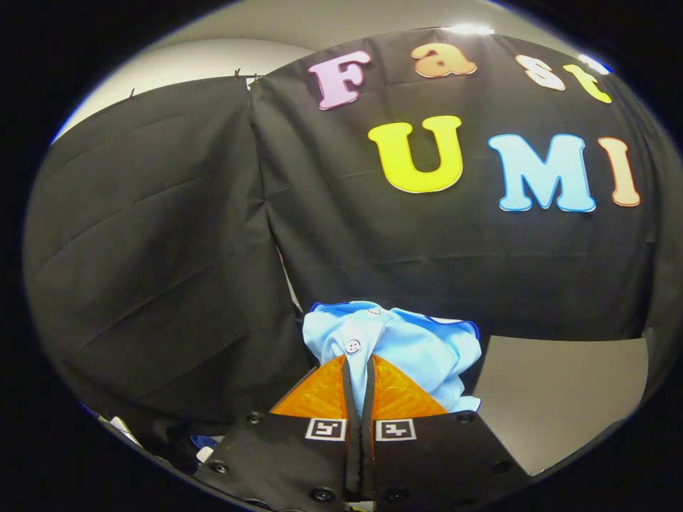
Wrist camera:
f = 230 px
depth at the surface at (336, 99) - 28 inches
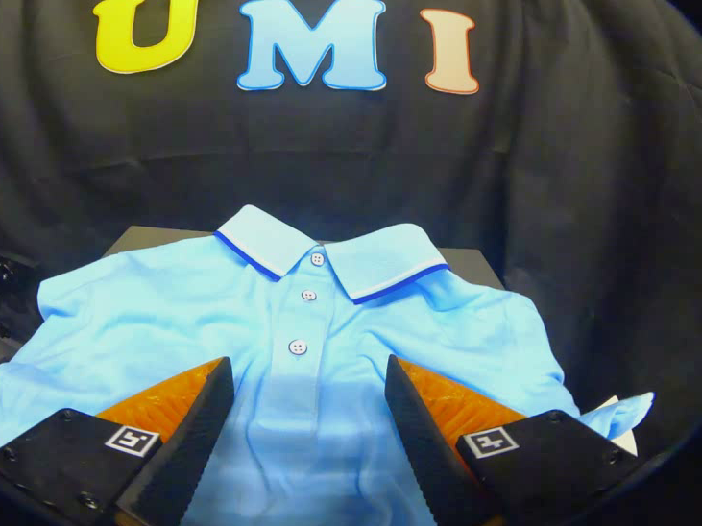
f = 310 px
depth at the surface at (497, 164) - 34 inches
